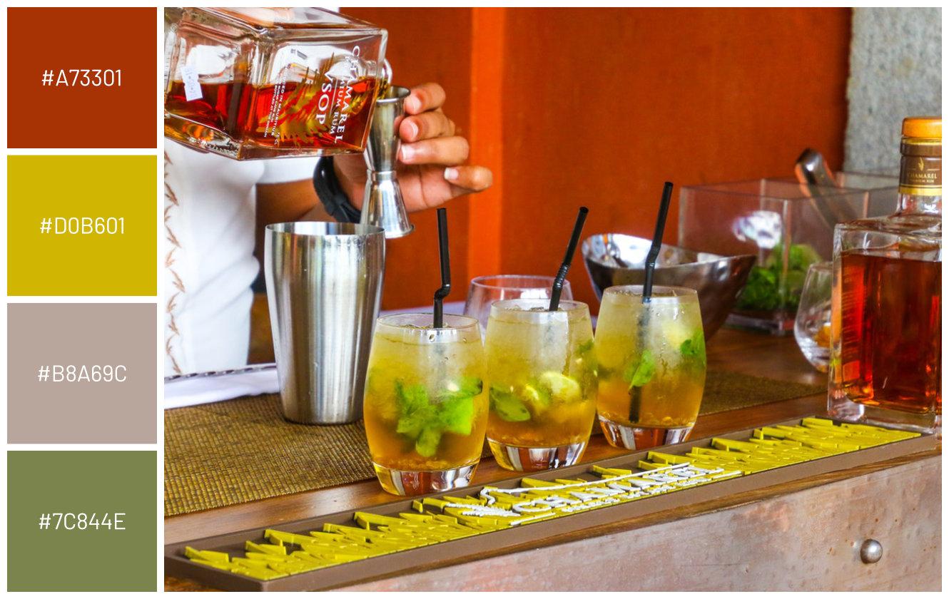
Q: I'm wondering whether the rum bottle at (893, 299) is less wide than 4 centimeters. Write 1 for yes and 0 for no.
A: 0
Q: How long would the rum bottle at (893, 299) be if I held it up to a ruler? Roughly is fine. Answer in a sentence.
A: In the real world, the longest dimension of the rum bottle at (893, 299) is about 21 centimeters.
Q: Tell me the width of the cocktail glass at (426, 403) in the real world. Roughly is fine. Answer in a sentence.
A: The real-world width of the cocktail glass at (426, 403) is close to 7 centimeters.
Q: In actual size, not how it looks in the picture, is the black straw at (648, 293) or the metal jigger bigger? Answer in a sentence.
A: In reality, between the black straw at (648, 293) and the metal jigger, the bigger object is the black straw.
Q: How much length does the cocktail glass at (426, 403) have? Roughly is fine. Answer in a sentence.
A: In the real world, the longest dimension of the cocktail glass at (426, 403) is about 11 centimeters.
